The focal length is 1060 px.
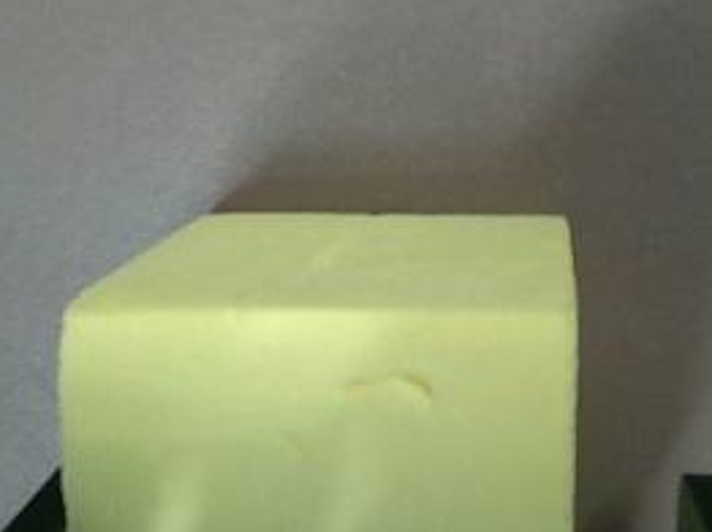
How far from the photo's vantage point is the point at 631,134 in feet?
0.563

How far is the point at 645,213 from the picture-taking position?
175 mm

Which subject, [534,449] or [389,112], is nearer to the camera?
[534,449]

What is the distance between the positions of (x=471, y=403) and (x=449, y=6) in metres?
0.076

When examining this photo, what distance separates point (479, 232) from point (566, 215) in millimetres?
21

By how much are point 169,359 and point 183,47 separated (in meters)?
0.072

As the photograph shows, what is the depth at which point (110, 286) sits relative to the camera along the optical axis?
13.7 cm

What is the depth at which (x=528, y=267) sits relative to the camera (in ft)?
0.462

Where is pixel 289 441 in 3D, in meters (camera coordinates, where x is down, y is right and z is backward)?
(0.020, -0.007, -0.127)

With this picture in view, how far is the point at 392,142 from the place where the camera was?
0.179 meters

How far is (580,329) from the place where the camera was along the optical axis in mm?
181

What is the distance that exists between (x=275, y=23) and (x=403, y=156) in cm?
3.1

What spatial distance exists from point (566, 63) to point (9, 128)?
98mm

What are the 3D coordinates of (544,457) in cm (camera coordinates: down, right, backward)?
(2.2, 2.2, -12.3)

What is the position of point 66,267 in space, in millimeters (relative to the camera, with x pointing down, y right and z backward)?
(0, -51, -194)

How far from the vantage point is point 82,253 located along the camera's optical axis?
193mm

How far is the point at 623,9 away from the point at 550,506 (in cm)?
8.5

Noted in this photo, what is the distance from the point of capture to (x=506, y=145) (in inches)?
6.92

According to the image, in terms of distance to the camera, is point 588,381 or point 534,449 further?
point 588,381

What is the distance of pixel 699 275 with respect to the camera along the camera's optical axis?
17.6 cm
